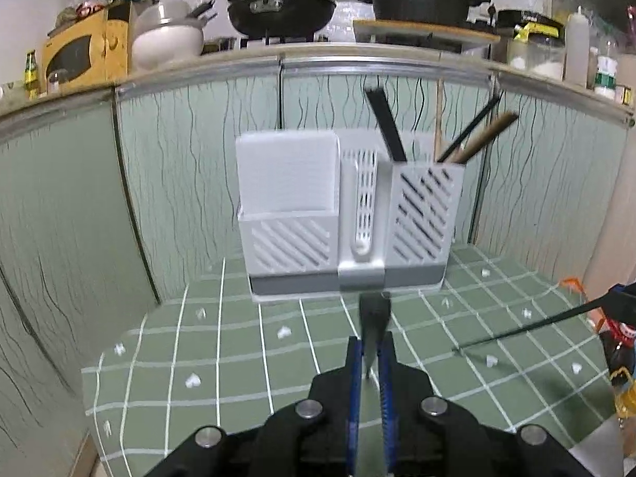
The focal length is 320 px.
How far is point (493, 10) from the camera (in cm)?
85.2
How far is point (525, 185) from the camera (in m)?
0.678
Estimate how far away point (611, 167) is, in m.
0.645
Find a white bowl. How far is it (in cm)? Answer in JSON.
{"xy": [165, 45], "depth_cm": 47.9}
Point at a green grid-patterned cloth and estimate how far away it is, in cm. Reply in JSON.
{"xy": [215, 357], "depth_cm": 28.7}
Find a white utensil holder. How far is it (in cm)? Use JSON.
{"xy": [374, 226], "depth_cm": 34.1}
